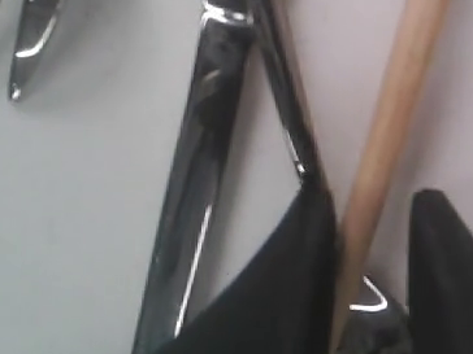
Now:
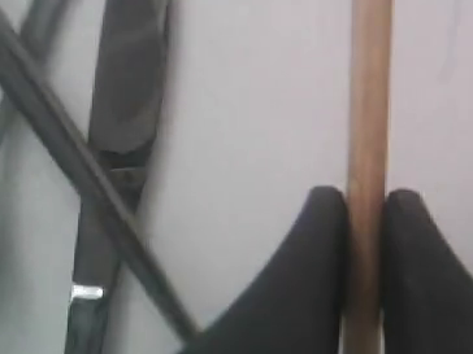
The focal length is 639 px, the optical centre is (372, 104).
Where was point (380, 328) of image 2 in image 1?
on the gripper
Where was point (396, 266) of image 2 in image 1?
on the gripper
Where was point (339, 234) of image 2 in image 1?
on the gripper
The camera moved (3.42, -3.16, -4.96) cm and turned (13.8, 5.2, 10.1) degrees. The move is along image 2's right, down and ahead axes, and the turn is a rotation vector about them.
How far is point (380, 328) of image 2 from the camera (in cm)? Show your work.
Match in image 1: it moves with the camera, so can't triangulate
Depth ≈ 9.4 cm
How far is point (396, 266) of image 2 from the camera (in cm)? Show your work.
Match in image 1: it moves with the camera, so can't triangulate
Depth ≈ 9.7 cm
